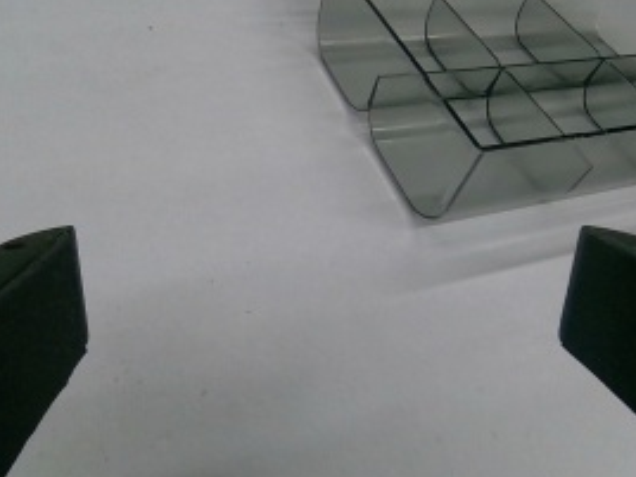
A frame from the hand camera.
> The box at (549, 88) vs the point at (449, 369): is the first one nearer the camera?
No.
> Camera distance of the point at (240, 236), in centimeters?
17.7
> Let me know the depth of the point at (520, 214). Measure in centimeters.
21.0
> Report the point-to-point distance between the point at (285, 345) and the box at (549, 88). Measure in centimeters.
18.3
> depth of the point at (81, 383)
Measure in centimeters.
13.8
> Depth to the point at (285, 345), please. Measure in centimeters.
15.6
